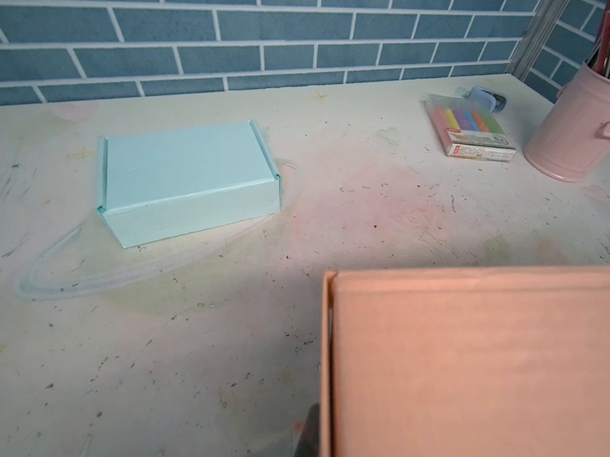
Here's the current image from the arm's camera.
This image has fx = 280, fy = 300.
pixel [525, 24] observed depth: 0.593 m
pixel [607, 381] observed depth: 0.053 m
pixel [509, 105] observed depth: 0.517 m
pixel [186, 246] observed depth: 0.280 m
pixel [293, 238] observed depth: 0.291 m
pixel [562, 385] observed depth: 0.053 m
